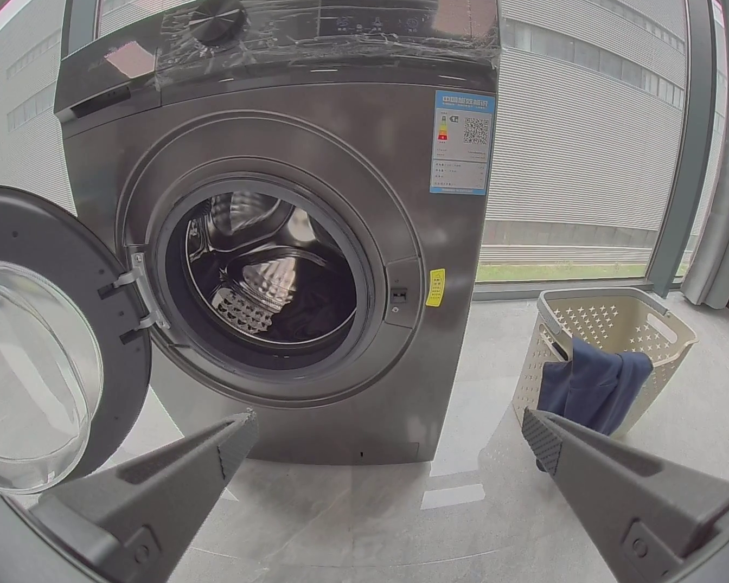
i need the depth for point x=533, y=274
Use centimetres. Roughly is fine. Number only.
124
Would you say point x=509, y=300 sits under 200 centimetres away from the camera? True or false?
true
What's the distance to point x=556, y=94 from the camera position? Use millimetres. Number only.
811
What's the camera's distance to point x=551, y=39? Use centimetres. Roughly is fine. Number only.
69
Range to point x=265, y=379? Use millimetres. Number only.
450
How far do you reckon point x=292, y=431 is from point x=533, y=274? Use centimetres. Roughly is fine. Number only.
125
